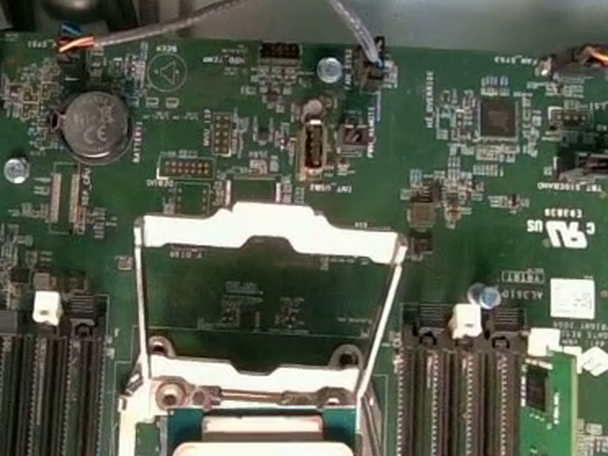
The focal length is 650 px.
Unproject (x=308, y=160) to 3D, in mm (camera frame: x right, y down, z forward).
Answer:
(1, -19, 187)

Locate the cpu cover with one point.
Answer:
[268, 241]

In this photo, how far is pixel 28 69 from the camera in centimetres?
19.1

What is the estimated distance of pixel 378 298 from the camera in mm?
196

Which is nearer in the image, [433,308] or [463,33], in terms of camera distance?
[433,308]

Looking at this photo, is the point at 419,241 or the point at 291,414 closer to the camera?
the point at 291,414

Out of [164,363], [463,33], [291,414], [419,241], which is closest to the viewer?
[291,414]

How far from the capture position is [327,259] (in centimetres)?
19.5

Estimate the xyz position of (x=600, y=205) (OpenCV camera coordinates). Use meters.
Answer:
(0.088, -0.007, 0.205)

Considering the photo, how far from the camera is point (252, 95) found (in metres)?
0.20

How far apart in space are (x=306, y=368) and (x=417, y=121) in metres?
0.08

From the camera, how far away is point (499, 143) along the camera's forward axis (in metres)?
0.20

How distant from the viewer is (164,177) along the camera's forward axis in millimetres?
193

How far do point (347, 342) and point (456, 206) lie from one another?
0.171ft

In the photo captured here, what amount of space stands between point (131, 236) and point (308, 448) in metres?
0.08

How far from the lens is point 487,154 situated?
0.667 feet

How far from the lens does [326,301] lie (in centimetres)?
19.4

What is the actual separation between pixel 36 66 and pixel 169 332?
0.09m
